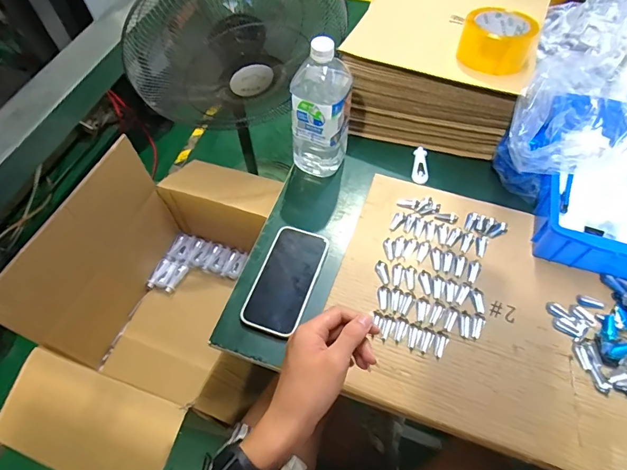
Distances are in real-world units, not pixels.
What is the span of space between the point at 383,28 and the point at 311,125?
238mm

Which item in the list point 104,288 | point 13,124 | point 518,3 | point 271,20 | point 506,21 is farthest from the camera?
point 13,124

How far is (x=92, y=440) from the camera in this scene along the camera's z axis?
68.8 cm

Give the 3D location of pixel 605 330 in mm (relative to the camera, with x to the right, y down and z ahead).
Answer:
(387, 127, 536)

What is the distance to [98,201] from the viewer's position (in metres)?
0.748

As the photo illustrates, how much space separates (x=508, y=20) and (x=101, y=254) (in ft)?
2.692

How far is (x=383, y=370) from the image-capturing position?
0.526 m

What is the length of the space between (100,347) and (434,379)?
27.70 inches

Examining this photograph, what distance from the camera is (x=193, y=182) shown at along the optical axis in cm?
92.0

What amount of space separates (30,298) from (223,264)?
40.3cm

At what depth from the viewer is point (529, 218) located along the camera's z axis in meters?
0.635

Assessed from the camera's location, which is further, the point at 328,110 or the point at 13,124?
the point at 13,124

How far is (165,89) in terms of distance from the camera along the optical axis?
2.956 feet

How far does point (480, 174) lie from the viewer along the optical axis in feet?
2.282

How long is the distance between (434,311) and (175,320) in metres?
0.648

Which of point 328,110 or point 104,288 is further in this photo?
point 104,288

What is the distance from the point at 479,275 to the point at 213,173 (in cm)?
62.6

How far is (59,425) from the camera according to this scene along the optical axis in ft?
2.281

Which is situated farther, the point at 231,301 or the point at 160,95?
the point at 160,95

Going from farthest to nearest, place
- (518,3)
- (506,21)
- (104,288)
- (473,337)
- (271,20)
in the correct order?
(271,20), (104,288), (518,3), (506,21), (473,337)

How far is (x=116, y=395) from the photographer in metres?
0.688

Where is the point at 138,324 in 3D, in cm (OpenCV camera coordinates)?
(-40.0, 20.5, 92.5)

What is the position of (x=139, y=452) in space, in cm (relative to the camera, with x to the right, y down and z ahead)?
(-28.3, 35.3, 65.8)
